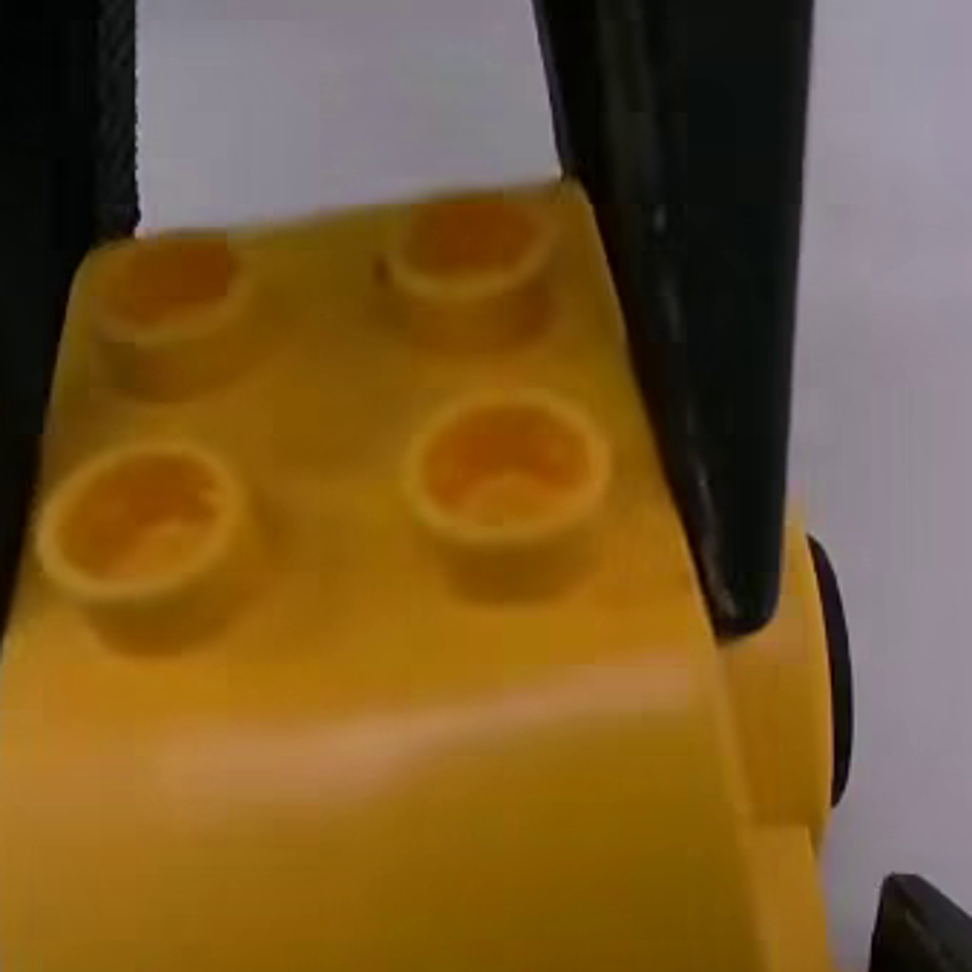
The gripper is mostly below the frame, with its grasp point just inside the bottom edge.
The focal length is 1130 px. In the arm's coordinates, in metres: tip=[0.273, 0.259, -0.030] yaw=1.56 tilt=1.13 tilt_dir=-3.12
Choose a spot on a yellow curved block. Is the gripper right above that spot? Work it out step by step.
Yellow curved block: pixel (372, 887)
Where the gripper would land: (515, 953)
Error right in the picture ~ -0.003 m
Error up in the picture ~ -0.014 m (as if seen from straight overhead; perspective puts the point's pixel above the landing spot)
Picture right, in the arm's axes = (cos(yaw), sin(yaw)) = (cos(1.56), sin(1.56)) = (0.011, 1.000)
Picture up, in the arm's axes = (-sin(yaw), cos(yaw)) = (-1.000, 0.011)
Move = error right * picture right + error up * picture up = -0.003 * (0.011, 1.000) + (-0.014) * (-1.000, 0.011) = (0.014, -0.003) m
Target = tip + move = (0.273, 0.259) + (0.014, -0.003) = (0.287, 0.256) m
Distance to move = sqrt(0.014**2 + (-0.003)**2) = 0.014 m
Lined up (within 0.02 m)? 0.014 < 0.02, so yes
